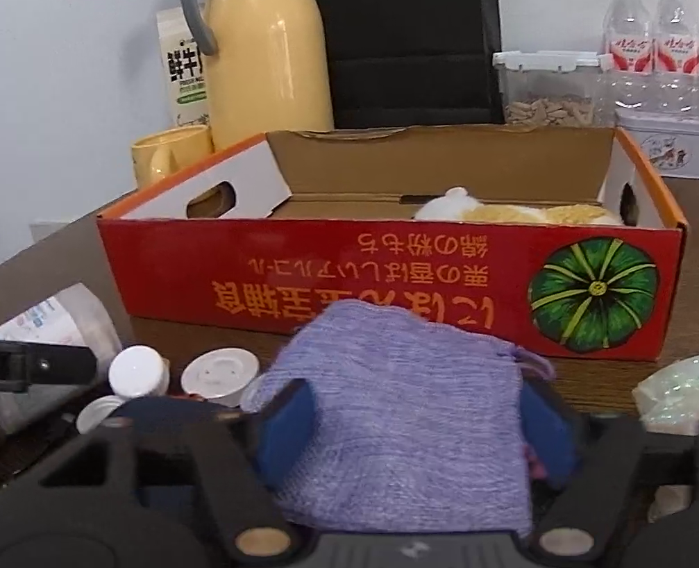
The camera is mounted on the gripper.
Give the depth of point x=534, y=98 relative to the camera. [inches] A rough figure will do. 20 in.
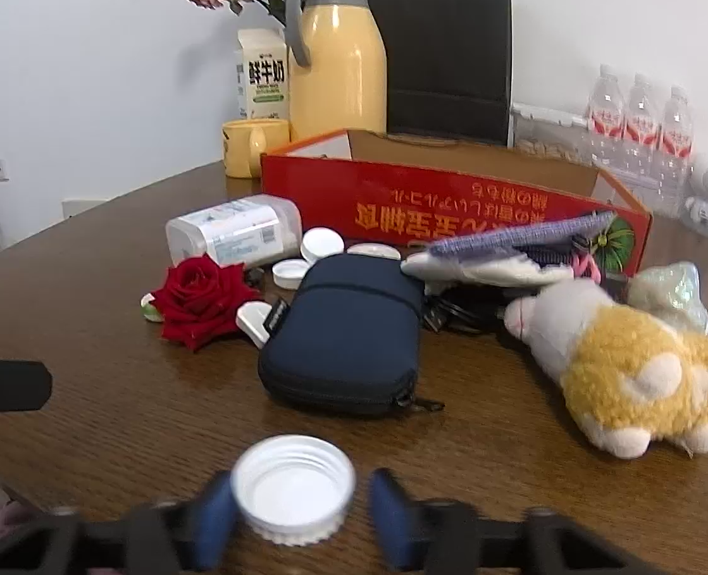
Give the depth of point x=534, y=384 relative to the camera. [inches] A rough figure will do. 9 in.
